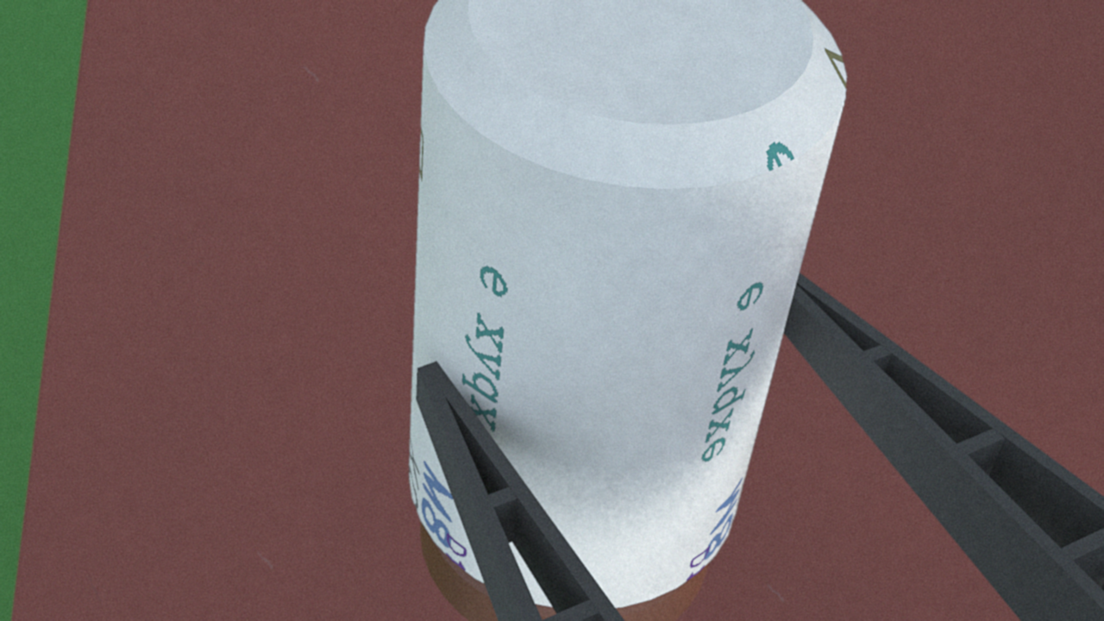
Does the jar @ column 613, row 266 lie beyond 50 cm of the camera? nope
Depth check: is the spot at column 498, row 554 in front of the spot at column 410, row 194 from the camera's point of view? yep
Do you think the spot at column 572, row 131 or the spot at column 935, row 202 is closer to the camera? the spot at column 572, row 131
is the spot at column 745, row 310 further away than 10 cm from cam yep
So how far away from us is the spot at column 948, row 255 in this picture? approximately 56.5 cm
